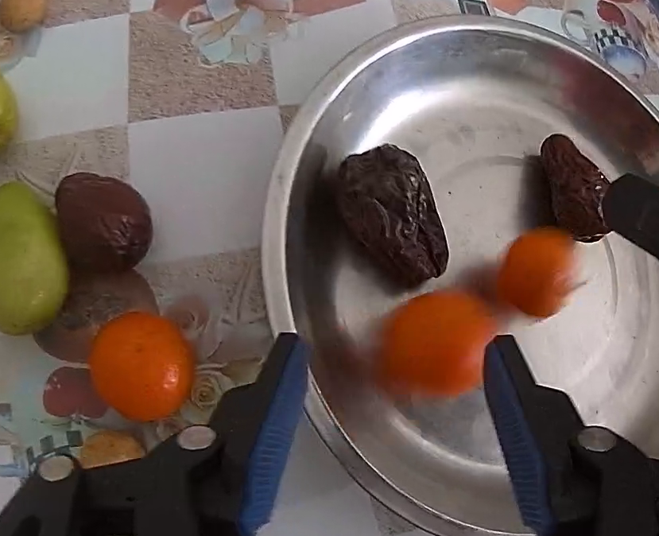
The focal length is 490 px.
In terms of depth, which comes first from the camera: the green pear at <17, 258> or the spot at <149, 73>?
green pear at <17, 258>
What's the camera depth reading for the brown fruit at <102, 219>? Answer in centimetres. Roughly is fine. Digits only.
15
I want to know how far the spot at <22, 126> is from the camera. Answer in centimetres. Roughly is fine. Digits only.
17
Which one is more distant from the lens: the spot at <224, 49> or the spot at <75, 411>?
spot at <224, 49>
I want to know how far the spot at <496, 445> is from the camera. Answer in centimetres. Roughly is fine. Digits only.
18
